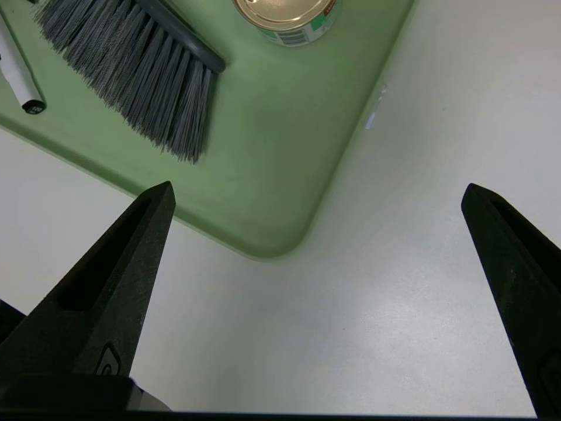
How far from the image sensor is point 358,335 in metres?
0.26

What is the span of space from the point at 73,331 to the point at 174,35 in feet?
0.66

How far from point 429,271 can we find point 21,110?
334mm

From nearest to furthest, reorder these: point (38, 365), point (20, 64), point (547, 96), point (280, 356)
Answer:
point (38, 365), point (547, 96), point (280, 356), point (20, 64)

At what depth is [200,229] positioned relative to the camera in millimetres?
276

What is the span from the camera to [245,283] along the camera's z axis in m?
0.27

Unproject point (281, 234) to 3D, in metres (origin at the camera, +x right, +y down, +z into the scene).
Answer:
(0.001, 0.017, 0.265)

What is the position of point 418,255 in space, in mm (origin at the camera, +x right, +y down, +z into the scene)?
(90, 29, 246)

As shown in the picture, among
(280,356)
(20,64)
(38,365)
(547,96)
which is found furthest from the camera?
(20,64)

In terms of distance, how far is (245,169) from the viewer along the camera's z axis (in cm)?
26.8

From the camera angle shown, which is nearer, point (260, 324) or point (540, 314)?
point (540, 314)

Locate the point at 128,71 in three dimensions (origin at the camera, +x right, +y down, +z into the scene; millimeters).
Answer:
(-93, -85, 232)

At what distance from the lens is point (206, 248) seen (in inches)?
10.95

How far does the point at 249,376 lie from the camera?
0.28m

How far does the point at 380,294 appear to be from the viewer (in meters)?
0.25

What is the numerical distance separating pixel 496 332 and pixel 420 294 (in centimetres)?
5.2

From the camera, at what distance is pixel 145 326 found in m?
0.29

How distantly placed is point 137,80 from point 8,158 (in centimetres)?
16.5

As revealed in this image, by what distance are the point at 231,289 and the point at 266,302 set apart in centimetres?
2.8

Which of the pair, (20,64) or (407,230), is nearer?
(407,230)

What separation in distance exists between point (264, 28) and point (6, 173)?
249 millimetres

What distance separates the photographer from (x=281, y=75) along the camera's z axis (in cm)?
25.8

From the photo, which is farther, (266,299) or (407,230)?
(266,299)
